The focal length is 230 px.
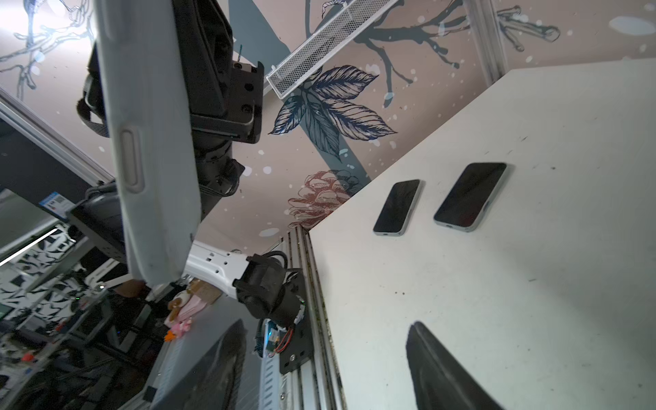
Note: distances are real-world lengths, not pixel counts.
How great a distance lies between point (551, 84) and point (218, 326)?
966mm

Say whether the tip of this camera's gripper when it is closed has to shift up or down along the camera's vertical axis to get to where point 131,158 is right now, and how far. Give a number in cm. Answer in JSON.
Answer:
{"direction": "up", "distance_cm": 6.4}

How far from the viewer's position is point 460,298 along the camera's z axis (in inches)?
12.51

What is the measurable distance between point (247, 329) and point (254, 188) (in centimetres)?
35.6

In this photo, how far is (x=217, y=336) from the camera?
1.984ft

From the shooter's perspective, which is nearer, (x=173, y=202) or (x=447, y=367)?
(x=447, y=367)

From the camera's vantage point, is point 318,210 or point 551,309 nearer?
point 551,309

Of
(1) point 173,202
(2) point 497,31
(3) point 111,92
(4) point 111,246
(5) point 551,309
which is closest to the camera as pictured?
(3) point 111,92

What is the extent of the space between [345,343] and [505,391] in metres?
0.210

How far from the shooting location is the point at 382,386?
30.3 cm

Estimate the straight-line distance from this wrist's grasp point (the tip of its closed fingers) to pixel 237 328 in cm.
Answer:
3.4

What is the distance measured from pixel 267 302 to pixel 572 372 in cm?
38.2

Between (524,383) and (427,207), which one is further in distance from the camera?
(427,207)

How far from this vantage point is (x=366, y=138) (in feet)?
2.288

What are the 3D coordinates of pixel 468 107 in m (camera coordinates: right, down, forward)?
(0.385, -0.240, 0.626)

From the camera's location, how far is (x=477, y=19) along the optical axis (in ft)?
2.002

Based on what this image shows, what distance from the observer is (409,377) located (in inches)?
11.47

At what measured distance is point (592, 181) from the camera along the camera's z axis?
31.8 cm

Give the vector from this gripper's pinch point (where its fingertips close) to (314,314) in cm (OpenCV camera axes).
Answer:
(-2.3, 16.1, 36.5)

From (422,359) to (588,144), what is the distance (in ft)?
1.580

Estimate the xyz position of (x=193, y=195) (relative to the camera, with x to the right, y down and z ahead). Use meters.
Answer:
(-0.071, -0.003, 0.122)

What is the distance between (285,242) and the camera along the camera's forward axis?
731 millimetres

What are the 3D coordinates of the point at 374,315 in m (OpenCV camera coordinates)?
(0.078, 0.175, 0.379)

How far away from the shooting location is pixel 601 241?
26.8 cm

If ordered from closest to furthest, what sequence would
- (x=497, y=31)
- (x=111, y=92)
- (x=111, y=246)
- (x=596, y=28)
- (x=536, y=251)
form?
(x=111, y=92) < (x=536, y=251) < (x=111, y=246) < (x=596, y=28) < (x=497, y=31)

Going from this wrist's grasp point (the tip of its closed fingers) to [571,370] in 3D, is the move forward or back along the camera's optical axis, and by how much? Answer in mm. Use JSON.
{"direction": "forward", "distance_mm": 123}

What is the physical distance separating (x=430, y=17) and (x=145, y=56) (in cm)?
74.8
